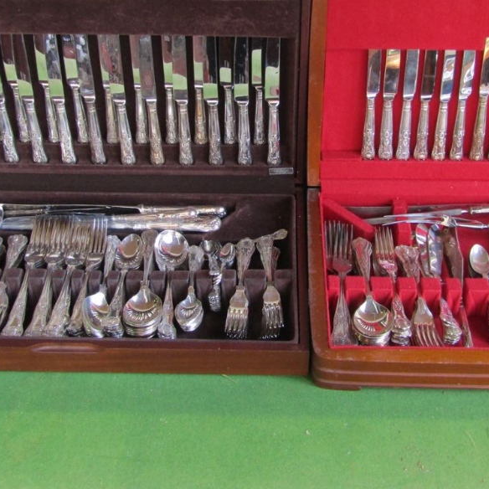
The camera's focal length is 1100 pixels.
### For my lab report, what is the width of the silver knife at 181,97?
0.02 m.

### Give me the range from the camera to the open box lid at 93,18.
1.46 m.

